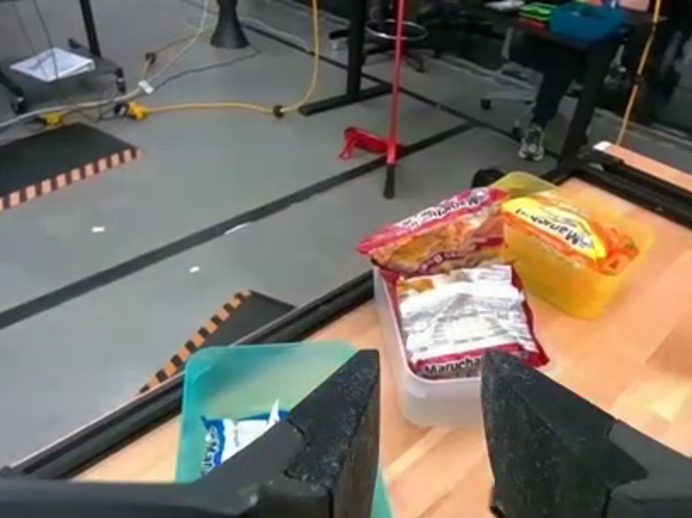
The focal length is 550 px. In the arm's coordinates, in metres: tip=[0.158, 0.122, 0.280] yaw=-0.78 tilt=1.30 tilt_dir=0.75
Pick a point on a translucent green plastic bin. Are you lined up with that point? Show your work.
Translucent green plastic bin: pixel (242, 376)
Where the gripper would land, going straight down: below the image
Offset right in the image ≈ -0.085 m
Offset up in the image ≈ 0.225 m
Image right, in the arm's axes = (cos(yaw), sin(yaw)) = (cos(-0.78), sin(-0.78)) = (0.711, -0.703)
Image up, in the arm's axes = (-sin(yaw), cos(yaw)) = (0.703, 0.711)
Move = offset right × image right + offset up × image up = -0.085 × (0.711, -0.703) + 0.225 × (0.703, 0.711) = (0.098, 0.220) m
Target = tip + move = (0.158, 0.122) + (0.098, 0.220) = (0.256, 0.342) m
Distance to move = √(0.098² + 0.220²) = 0.241 m
Lined up (within 0.02 m)? 0.241 ≥ 0.02, so no
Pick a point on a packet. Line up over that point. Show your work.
Packet: pixel (449, 236)
Where the gripper would land, going straight down: below the image
Offset right in the image ≈ 0.073 m
Offset up in the image ≈ 0.326 m
Image right, in the arm's axes = (cos(yaw), sin(yaw)) = (cos(-0.78), sin(-0.78)) = (0.711, -0.703)
Image up, in the arm's axes = (-sin(yaw), cos(yaw)) = (0.703, 0.711)
Move = offset right × image right + offset up × image up = 0.073 × (0.711, -0.703) + 0.326 × (0.703, 0.711) = (0.281, 0.180) m
Target = tip + move = (0.158, 0.122) + (0.281, 0.180) = (0.439, 0.302) m
Distance to move = √(0.281² + 0.180²) = 0.334 m
Lined up before the move (within 0.02 m)? 0.334 ≥ 0.02, so no
